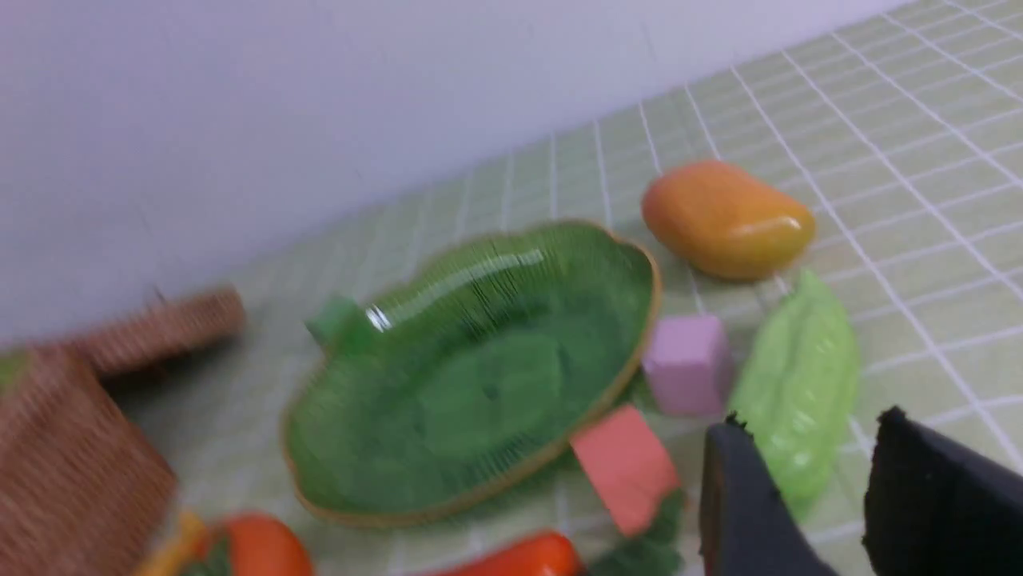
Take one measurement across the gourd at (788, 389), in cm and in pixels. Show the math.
Real span ≈ 4.7 cm
Endpoints: (742, 371), (851, 414)
Span in the image = √((851 − 742)² + (414 − 371)²) = 117 px
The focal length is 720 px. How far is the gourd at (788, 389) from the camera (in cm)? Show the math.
Distance from the camera = focal length × real span ÷ span in the image = 720 × 4.7 ÷ 117 = 28.9 cm
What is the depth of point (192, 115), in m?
0.758
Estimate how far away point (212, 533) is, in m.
0.360
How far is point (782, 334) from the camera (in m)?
0.320
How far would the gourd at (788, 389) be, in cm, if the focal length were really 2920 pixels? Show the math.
Distance from the camera = focal length × real span ÷ span in the image = 2920 × 4.7 ÷ 117 = 117.3 cm
